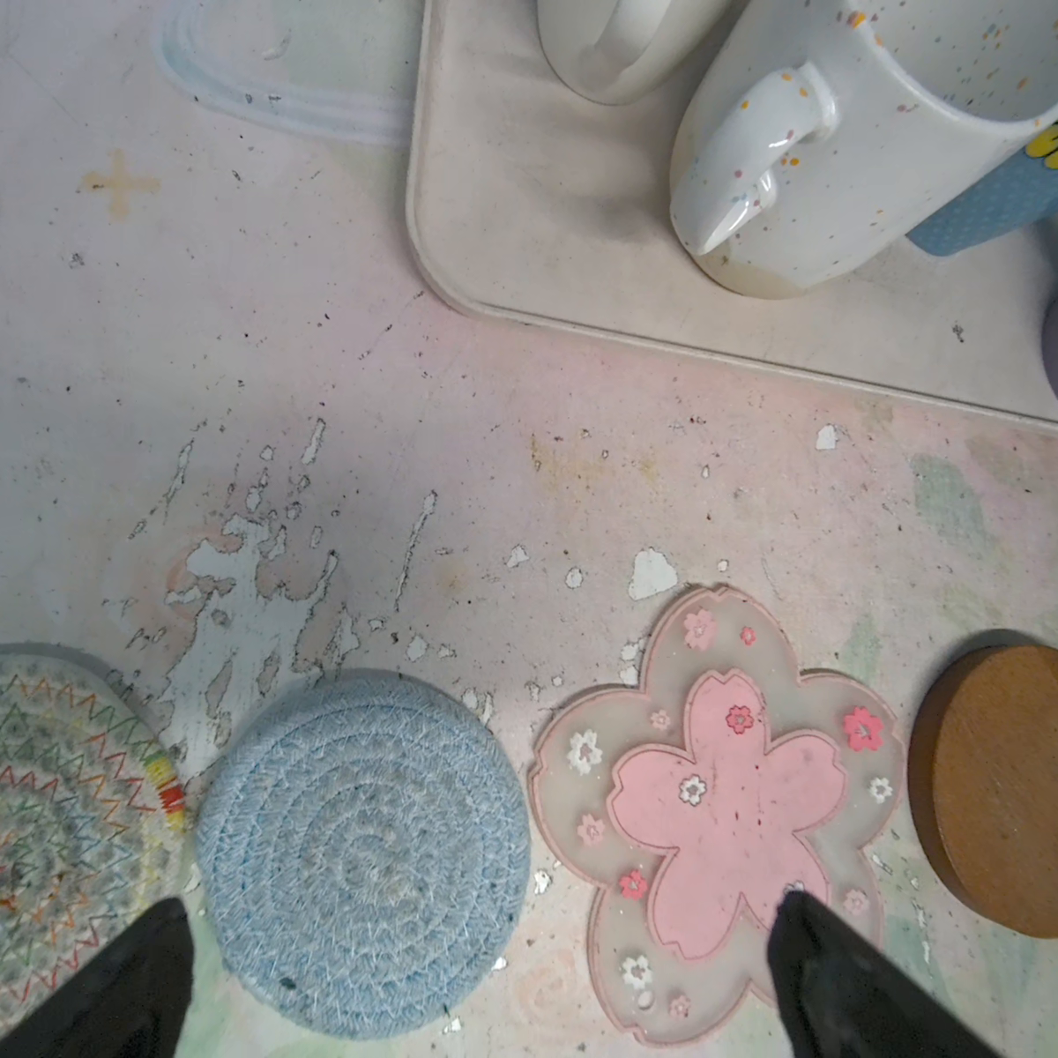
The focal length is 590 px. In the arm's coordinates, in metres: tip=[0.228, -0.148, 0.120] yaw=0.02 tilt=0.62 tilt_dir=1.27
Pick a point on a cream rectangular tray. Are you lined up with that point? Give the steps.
Cream rectangular tray: at (539, 226)
Going straight down, the gripper lands at: (401, 773)
Gap right in the image ≈ 0.051 m
Gap up in the image ≈ 0.193 m
Image right, in the arm's axes = (cos(yaw), sin(yaw)) = (cos(0.02), sin(0.02)) = (1.000, 0.020)
Image up, in the arm's axes = (-sin(yaw), cos(yaw)) = (-0.020, 1.000)
Move = gap right × image right + gap up × image up = 0.051 × (1.000, 0.020) + 0.193 × (-0.020, 1.000) = (0.047, 0.194) m
Goal = tip + move = (0.228, -0.148) + (0.047, 0.194) = (0.275, 0.046) m
Distance to move = √(0.047² + 0.194²) = 0.200 m
Lined up (within 0.02 m)? 0.200 ≥ 0.02, so no
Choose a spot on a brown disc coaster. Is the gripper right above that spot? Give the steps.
Brown disc coaster: at (1026, 758)
Going straight down, the gripper lands at: (401, 773)
Gap right in the image ≈ 0.257 m
Gap up in the image ≈ -0.003 m
Image right, in the arm's axes = (cos(yaw), sin(yaw)) = (cos(0.02), sin(0.02)) = (1.000, 0.020)
Image up, in the arm's axes = (-sin(yaw), cos(yaw)) = (-0.020, 1.000)
Move = gap right × image right + gap up × image up = 0.257 × (1.000, 0.020) + (-0.003) × (-0.020, 1.000) = (0.257, 0.002) m
Goal = tip + move = (0.228, -0.148) + (0.257, 0.002) = (0.485, -0.146) m
Distance to move = √(0.257² + 0.002²) = 0.257 m
Lined up (within 0.02 m)? 0.257 ≥ 0.02, so no
